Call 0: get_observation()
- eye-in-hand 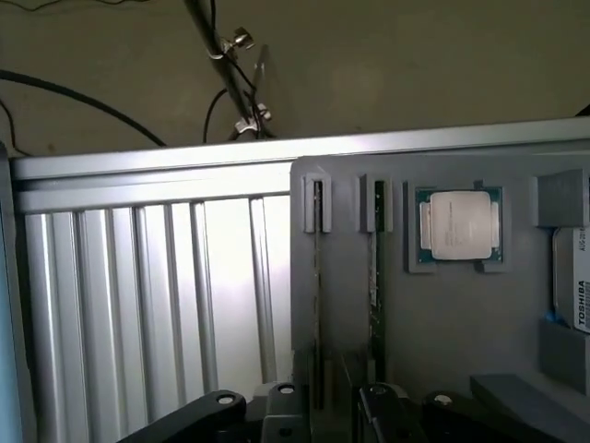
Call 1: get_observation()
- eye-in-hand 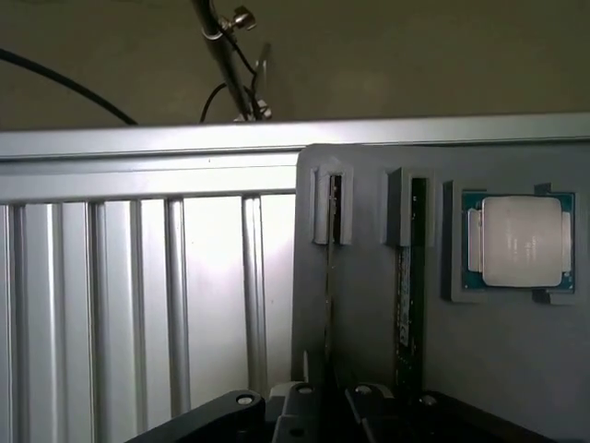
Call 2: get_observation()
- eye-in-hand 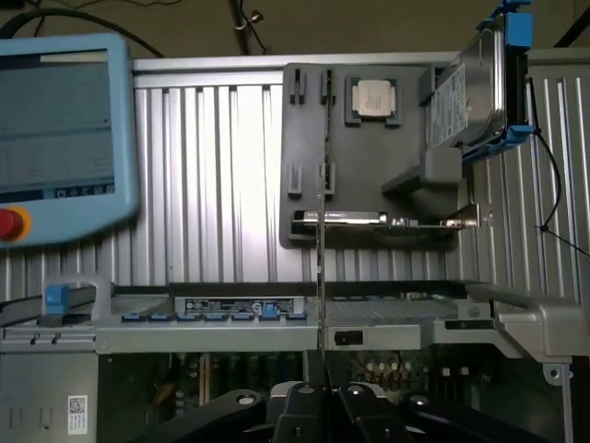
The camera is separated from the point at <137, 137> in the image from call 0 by 42.1 inches.
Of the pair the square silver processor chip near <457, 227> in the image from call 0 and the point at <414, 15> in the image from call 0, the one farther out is the point at <414, 15> in the image from call 0.
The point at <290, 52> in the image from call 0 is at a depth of 42.2 inches.
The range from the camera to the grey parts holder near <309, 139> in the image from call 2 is 16.6 inches.
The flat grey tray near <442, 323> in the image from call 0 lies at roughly 9.2 inches from the camera.
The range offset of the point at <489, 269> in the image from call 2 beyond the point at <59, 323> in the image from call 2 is 6.9 inches.
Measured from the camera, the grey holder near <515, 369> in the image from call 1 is 7.0 inches away.
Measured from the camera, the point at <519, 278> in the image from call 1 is 6.6 inches away.
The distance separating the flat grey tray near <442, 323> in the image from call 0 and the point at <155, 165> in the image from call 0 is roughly 8.5 inches.
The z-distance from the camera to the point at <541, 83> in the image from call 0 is 42.6 inches.
